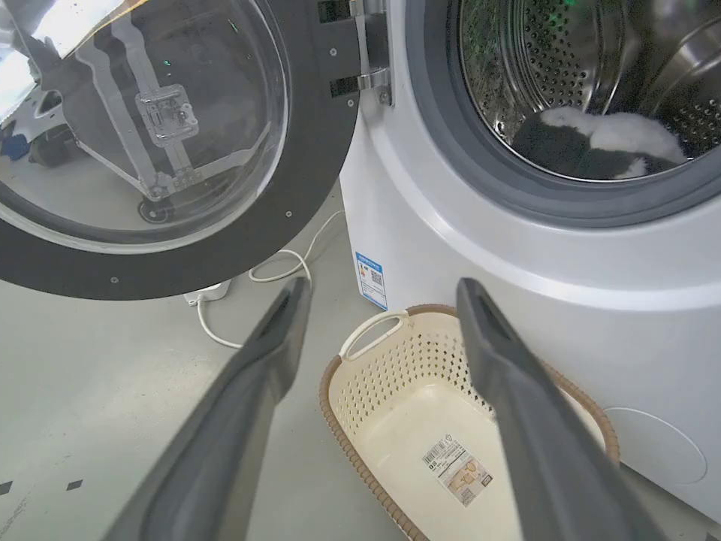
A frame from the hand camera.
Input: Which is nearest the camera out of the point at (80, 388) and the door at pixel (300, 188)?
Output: the door at pixel (300, 188)
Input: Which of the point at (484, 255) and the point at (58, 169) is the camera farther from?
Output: the point at (484, 255)
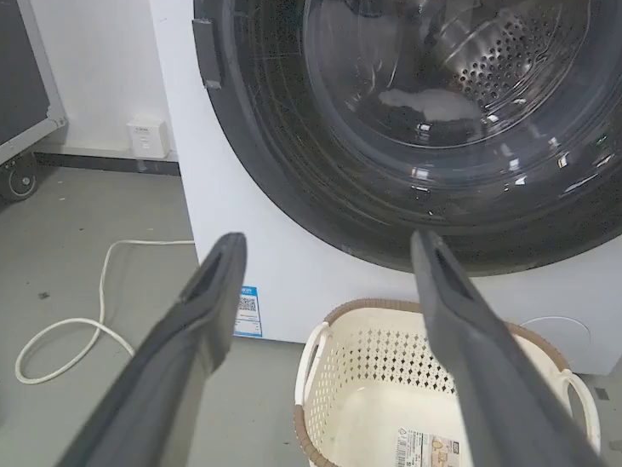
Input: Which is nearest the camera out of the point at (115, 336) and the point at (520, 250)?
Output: the point at (520, 250)
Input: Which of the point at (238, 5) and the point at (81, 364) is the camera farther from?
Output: the point at (81, 364)
